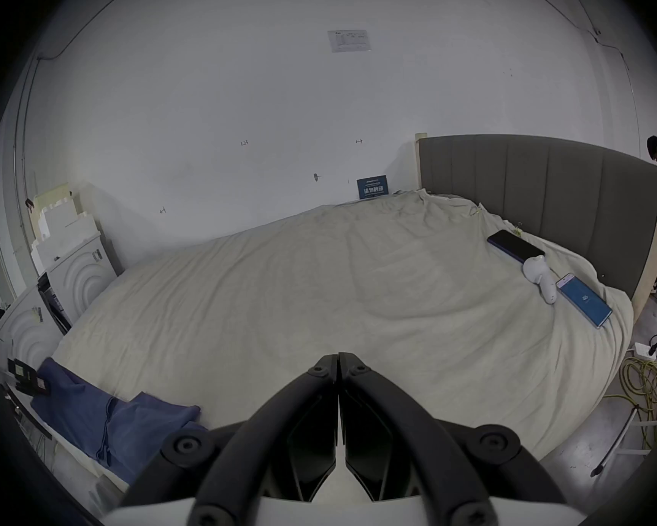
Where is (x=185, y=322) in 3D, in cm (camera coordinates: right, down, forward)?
(-36.5, 15.0, 46.0)

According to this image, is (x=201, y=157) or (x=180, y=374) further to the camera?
(x=201, y=157)

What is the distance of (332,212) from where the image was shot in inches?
39.60

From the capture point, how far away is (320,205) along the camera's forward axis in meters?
1.195

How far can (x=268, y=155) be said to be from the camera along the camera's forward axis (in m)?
1.040

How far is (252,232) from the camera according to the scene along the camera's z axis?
3.353 ft

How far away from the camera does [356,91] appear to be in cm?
92.0

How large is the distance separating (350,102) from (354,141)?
0.746 feet

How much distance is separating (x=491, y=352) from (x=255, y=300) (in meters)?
0.490

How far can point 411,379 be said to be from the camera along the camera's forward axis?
260 millimetres

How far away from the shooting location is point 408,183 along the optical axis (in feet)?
3.877

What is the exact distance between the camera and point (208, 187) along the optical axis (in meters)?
1.070

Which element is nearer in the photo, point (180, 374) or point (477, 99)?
point (180, 374)

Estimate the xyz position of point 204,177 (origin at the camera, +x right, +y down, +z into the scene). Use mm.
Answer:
(-711, -481, 1041)

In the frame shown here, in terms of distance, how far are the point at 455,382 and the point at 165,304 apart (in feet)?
2.513

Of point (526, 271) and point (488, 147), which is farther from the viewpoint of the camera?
point (488, 147)

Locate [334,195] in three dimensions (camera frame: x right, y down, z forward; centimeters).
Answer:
(3.3, -37.8, 118.0)

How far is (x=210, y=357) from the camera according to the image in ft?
1.177

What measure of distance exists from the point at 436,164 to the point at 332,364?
1.056 metres

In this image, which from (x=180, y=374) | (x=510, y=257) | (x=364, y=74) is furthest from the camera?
(x=364, y=74)

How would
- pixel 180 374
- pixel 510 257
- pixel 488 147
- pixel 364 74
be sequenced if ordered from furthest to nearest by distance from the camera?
1. pixel 364 74
2. pixel 488 147
3. pixel 510 257
4. pixel 180 374

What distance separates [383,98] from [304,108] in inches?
17.39

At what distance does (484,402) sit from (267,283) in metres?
0.527
